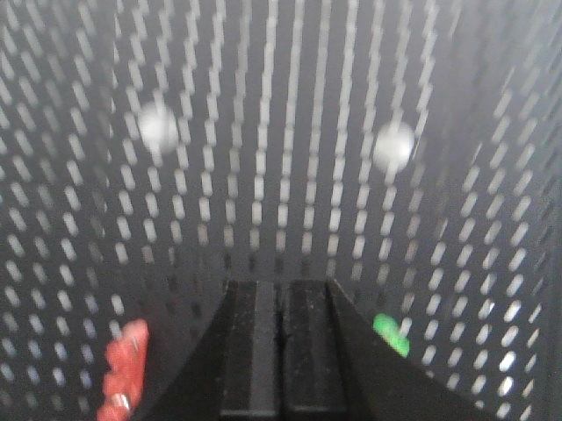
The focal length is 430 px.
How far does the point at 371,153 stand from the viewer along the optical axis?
0.264 metres

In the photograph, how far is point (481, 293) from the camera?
26.5 cm

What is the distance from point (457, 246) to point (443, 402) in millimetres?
219

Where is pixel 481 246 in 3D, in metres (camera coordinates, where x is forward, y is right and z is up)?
(0.265, 0.121, -0.030)

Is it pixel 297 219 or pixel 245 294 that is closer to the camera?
pixel 245 294

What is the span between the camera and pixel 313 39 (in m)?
0.265

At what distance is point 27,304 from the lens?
26.9 cm

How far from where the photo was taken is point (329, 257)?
265mm

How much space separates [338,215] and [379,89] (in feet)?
0.263

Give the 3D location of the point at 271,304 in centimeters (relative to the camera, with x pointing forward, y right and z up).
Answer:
(9.9, -0.2, -2.5)

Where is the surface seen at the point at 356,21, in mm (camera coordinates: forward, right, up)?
(265, 46, 107)

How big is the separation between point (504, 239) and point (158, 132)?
0.219 m

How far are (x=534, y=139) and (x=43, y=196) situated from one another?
30.0cm

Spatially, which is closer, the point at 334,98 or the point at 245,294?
the point at 245,294

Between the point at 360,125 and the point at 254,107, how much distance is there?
65 mm

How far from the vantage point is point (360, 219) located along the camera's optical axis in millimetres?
264

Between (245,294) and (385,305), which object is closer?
(245,294)

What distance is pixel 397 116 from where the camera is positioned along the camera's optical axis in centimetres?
26.4

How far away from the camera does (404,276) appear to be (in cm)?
26.4

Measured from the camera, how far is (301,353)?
84 mm

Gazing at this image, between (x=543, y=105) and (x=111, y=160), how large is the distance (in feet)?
0.868
